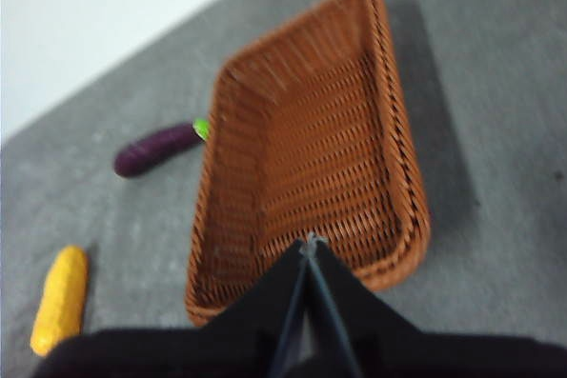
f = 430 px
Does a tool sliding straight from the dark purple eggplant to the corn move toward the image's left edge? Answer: yes
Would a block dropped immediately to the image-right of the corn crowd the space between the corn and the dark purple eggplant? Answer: yes
